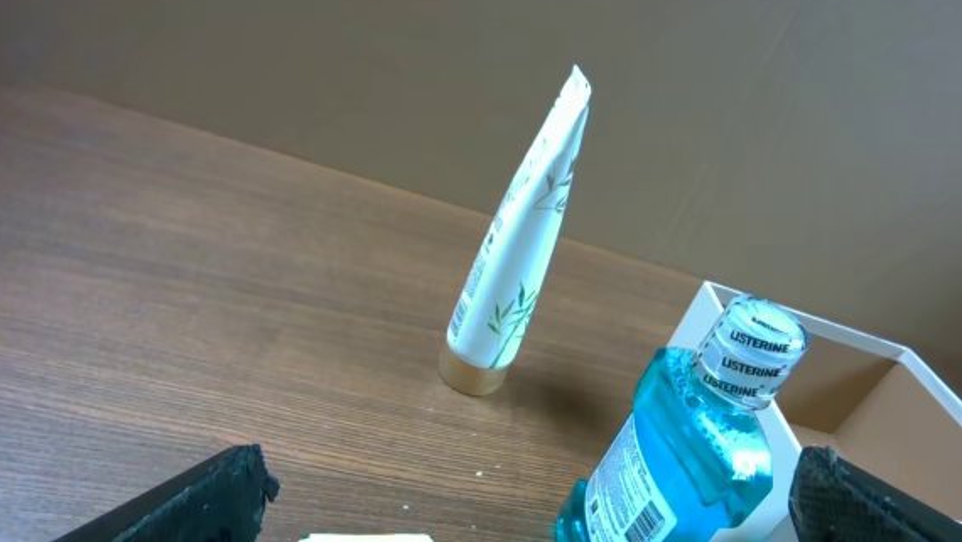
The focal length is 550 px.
Imagine someone sliding the tube over to the teal bottle. Right or left, in the image?
right
For the teal bottle to reach the tube, which depth direction relative to the camera is needed: farther or closer?
farther
Compared with the teal bottle, is the tube down or up in the picture?
up
